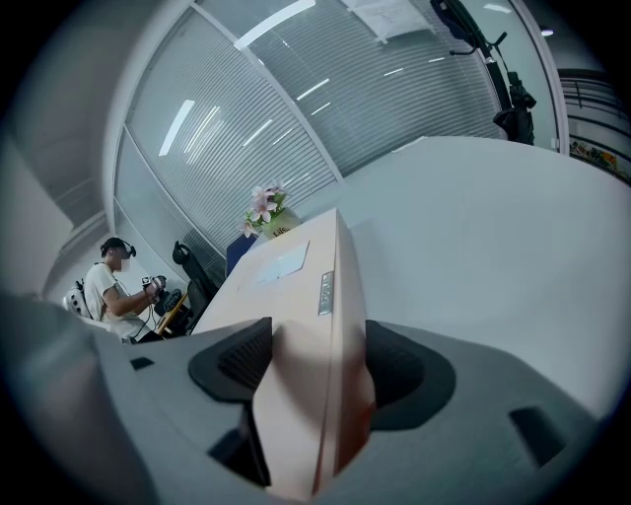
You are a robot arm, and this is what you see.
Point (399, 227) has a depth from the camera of 0.206 metres.
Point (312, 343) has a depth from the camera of 0.091 metres.
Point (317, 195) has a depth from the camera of 0.675 metres.
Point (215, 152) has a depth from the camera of 0.652 metres.
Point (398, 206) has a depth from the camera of 0.245 metres.
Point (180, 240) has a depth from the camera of 1.077 metres.
